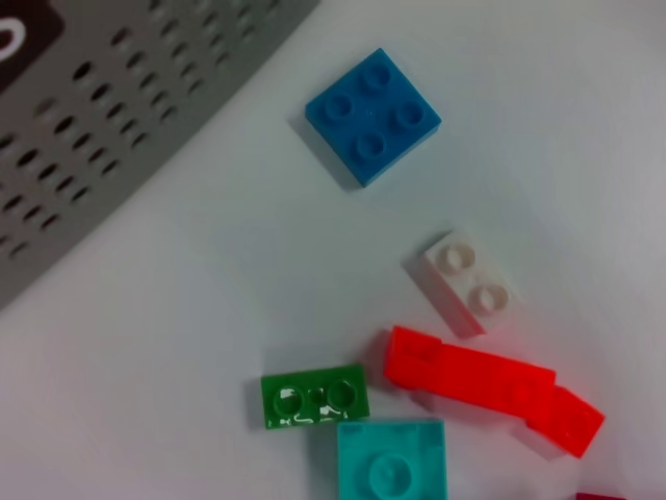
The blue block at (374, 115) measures 32 millimetres across.
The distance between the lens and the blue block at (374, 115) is 198 millimetres.
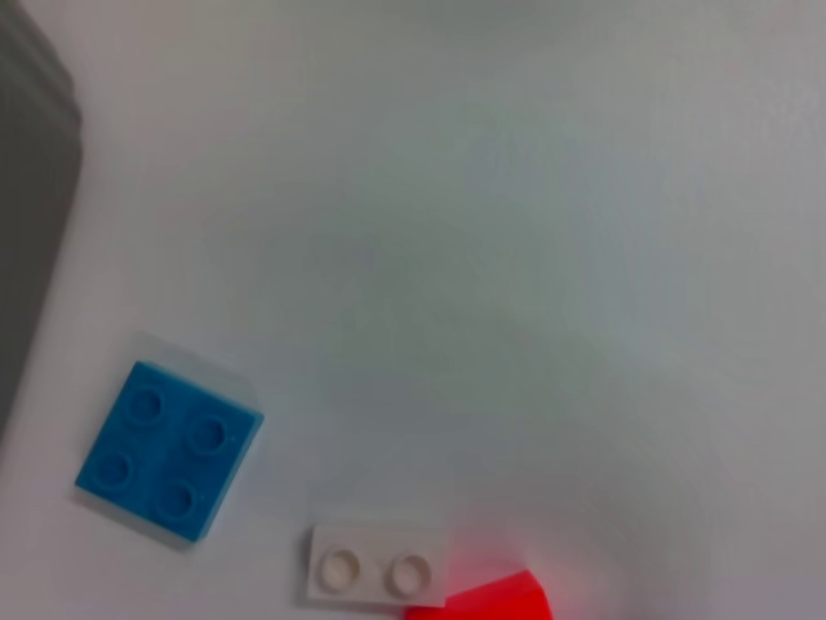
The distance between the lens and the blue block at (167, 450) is 179 millimetres.
